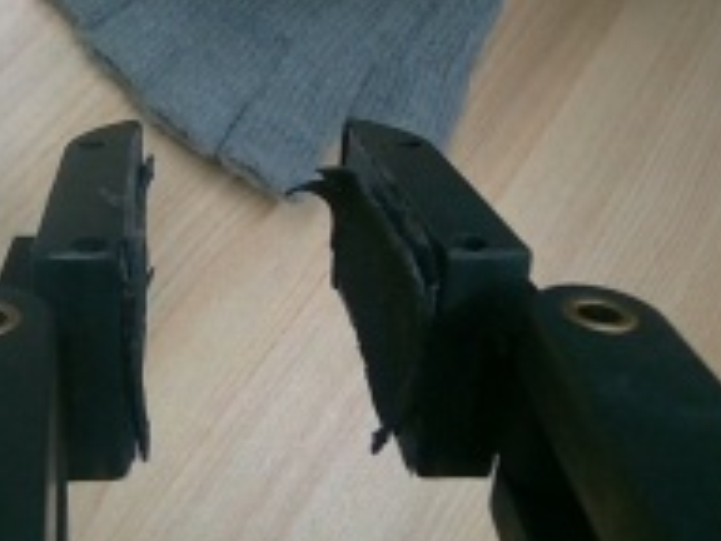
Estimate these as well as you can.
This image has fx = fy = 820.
For the log: distance between the surface at [666, 99] and the surface at [463, 137] in m?
Straight-line distance, the surface at [666, 99] to the surface at [463, 137]: 0.080 m.
Find which of the surface at [437, 306] and the surface at [707, 531] lies farther from the camera.
From the camera's viewpoint, the farther of the surface at [437, 306] and the surface at [707, 531] is the surface at [437, 306].
For this photo, is the surface at [666, 99] or the surface at [276, 527] closer to the camera?
Looking at the surface at [666, 99] and the surface at [276, 527], the camera sits closer to the surface at [276, 527].
As seen in the photo, which lies farther from the camera: the surface at [418, 321] or the surface at [245, 84]?
When the surface at [418, 321] and the surface at [245, 84] are compared by camera distance, the farther is the surface at [245, 84].
